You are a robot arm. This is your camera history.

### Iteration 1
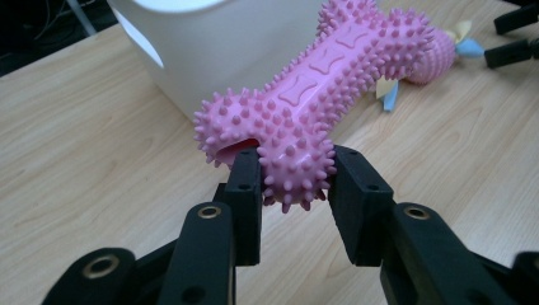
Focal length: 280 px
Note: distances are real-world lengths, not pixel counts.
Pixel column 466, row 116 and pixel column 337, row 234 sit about 19.8 cm from each other.
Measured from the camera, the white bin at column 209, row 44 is 18.2 cm away.

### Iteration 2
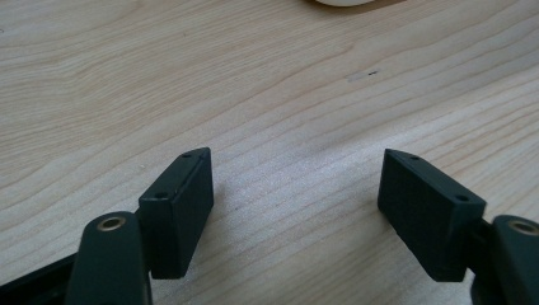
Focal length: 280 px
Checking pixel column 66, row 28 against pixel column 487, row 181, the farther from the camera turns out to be pixel column 66, row 28.
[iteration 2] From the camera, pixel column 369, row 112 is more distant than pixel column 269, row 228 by 2.6 cm.
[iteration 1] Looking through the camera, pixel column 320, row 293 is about 21.0 cm away.
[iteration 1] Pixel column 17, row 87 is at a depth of 35.2 cm.
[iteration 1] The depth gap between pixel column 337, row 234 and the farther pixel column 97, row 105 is 9.5 cm.
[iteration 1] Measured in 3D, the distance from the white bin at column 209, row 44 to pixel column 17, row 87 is 33.2 cm.
